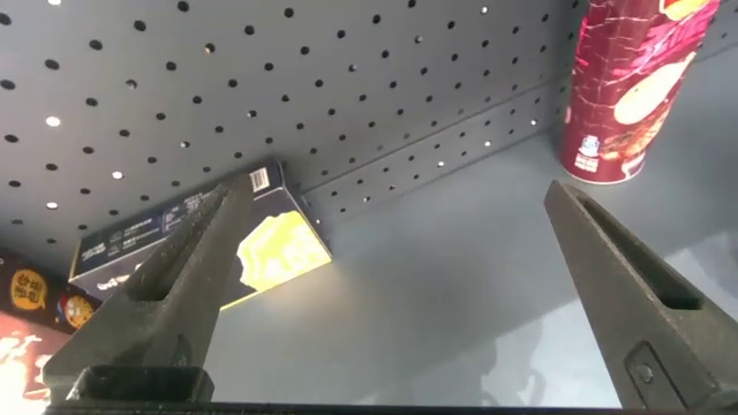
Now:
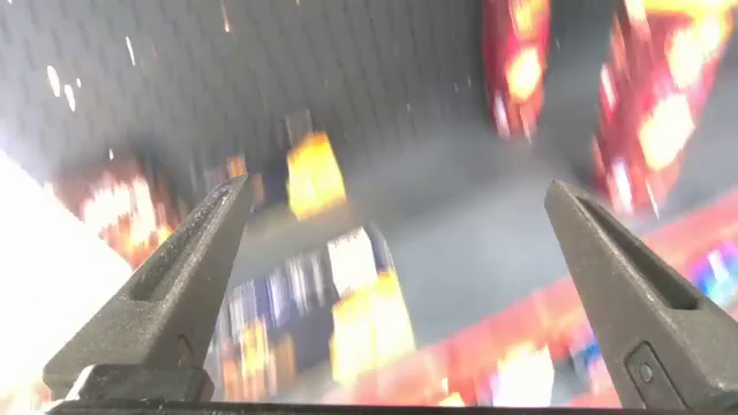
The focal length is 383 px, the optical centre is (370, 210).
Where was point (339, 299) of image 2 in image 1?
out of view
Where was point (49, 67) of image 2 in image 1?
out of view
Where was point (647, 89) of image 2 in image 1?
out of view
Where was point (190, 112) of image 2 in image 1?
[67, 190]
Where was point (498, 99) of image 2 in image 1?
[586, 143]
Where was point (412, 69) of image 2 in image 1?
[446, 89]
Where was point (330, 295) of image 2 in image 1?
out of view
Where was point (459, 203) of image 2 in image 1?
[515, 335]
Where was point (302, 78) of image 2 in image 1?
[259, 120]
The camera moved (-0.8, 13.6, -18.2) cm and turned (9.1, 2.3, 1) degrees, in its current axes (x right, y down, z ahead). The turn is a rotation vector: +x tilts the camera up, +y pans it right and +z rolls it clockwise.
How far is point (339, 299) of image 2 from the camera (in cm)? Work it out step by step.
In image 1: out of view, so can't triangulate
Depth by eye ≈ 27.0 cm
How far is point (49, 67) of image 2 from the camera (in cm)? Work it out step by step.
In image 1: out of view, so can't triangulate
Depth by eye ≈ 34.7 cm
